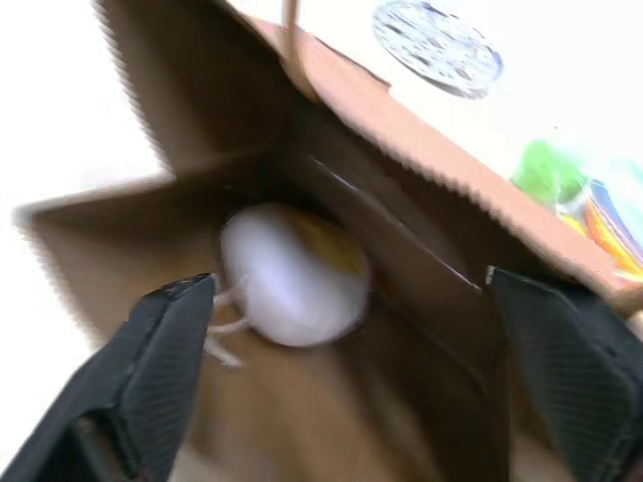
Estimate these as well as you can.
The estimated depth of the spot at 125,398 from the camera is 2 in.
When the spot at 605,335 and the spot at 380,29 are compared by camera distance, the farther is the spot at 380,29.
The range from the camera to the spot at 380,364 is 7 in.
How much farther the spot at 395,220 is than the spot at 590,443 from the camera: 4 in.
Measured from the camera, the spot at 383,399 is 7 in away.
